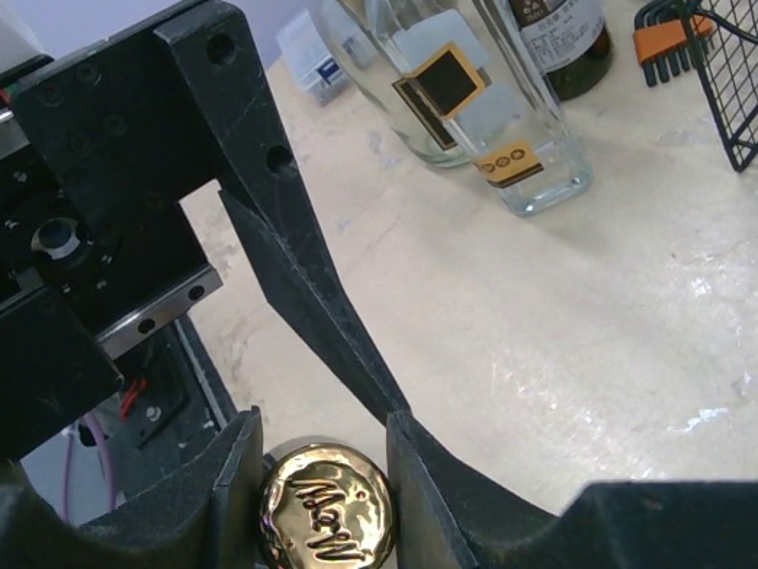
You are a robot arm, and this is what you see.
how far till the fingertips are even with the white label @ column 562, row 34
0.348 meters
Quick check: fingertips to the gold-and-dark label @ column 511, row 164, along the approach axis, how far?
0.269 meters
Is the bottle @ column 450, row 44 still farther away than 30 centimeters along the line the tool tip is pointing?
no
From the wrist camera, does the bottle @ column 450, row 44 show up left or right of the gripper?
right
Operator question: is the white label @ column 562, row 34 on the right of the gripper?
yes
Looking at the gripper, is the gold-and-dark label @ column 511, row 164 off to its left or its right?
right
